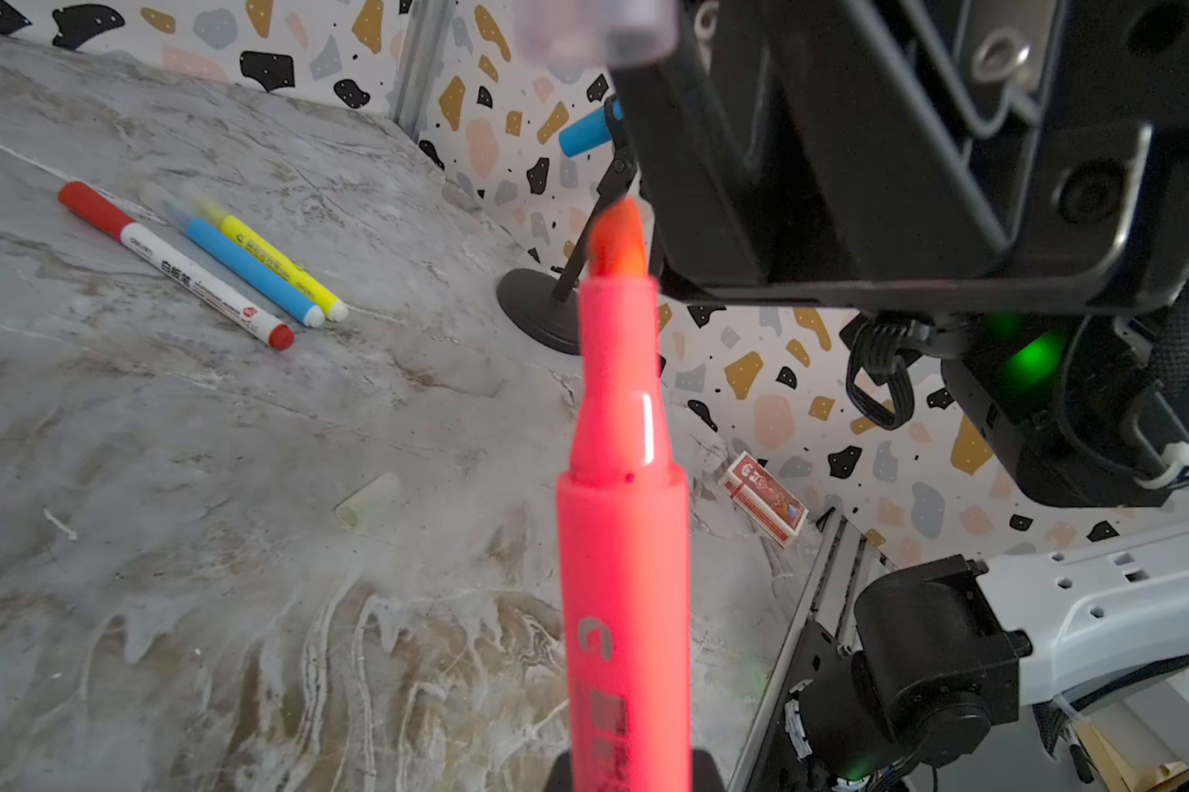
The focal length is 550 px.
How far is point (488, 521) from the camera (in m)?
0.354
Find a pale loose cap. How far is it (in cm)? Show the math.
Position in the image: (365, 500)
Opposite edges: (344, 524), (396, 476)
Size in the image = √((396 - 344)² + (524 - 476)²) = 71 px
Real size ≈ 3.9 cm
Distance from the camera = focal length × real size / size in the image = 550 × 3.9 / 71 = 30.2 cm
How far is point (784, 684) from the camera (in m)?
0.406
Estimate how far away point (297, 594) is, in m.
0.263
